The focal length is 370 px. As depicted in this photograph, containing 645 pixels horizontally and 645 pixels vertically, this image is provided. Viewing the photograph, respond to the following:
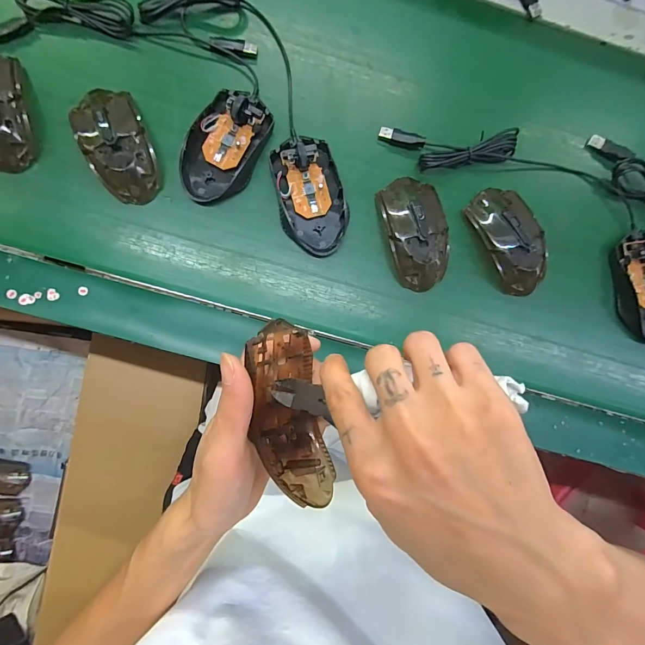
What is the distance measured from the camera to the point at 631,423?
377 mm

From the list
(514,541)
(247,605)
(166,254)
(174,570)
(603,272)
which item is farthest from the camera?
(603,272)

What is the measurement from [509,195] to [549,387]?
0.656 ft

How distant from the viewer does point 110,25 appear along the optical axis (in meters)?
0.353

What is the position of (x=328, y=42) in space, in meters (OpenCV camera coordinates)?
(0.006, -0.292, 0.382)

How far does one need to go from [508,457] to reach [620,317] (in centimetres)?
32.3

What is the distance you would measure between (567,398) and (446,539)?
302mm

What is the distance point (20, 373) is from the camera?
68.3 centimetres

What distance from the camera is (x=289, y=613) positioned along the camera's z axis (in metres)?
0.280

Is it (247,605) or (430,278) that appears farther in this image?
(430,278)

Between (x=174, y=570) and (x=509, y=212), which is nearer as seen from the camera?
(x=174, y=570)

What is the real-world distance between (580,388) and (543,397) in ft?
0.139

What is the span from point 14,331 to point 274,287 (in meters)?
0.646

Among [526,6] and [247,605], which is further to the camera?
[526,6]

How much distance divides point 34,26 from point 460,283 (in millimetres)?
485

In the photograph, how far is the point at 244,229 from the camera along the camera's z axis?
1.165 ft

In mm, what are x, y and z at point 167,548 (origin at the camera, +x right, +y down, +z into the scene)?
(-96, 140, 227)

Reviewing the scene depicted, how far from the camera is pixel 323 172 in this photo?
36.1cm

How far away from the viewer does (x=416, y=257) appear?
0.345 m

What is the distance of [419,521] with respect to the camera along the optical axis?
155 millimetres

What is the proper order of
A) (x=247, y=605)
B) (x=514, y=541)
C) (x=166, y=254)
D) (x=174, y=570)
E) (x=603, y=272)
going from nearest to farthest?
1. (x=514, y=541)
2. (x=174, y=570)
3. (x=247, y=605)
4. (x=166, y=254)
5. (x=603, y=272)

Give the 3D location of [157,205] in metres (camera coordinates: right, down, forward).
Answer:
(-0.158, -0.112, 0.350)

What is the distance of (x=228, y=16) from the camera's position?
14.51 inches
